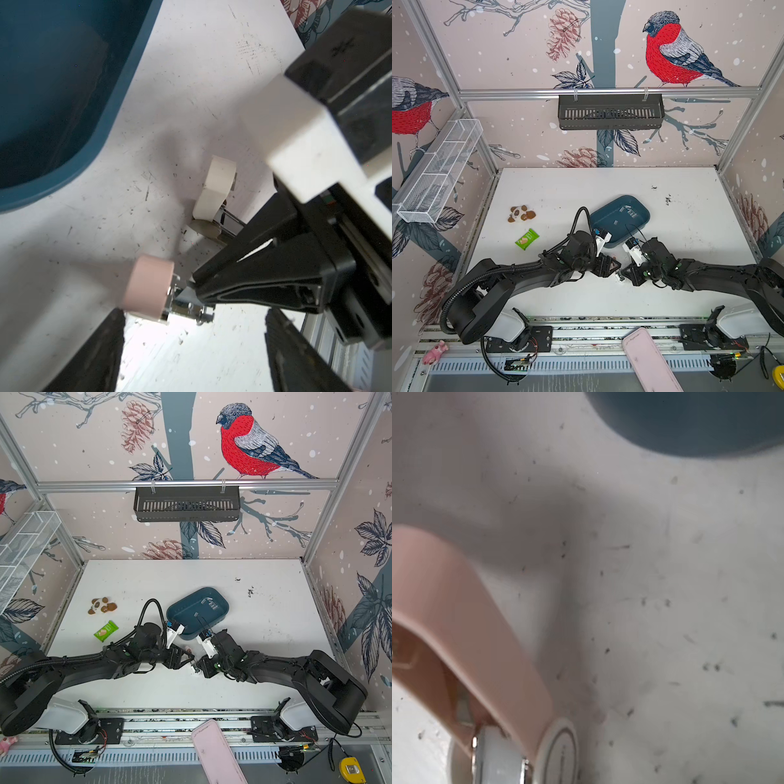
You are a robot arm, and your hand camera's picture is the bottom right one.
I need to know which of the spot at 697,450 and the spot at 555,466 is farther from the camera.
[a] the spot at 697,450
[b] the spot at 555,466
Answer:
[b] the spot at 555,466
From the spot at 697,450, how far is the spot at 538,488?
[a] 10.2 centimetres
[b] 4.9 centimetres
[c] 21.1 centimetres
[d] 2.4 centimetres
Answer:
[b] 4.9 centimetres
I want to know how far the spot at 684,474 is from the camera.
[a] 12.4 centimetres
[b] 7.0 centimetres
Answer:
[a] 12.4 centimetres
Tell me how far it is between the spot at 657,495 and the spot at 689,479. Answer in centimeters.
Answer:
0.9 centimetres.
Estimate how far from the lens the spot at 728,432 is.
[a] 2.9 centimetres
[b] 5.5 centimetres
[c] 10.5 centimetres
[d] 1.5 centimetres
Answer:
[c] 10.5 centimetres
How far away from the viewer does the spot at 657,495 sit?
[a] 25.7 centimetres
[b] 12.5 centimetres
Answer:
[b] 12.5 centimetres
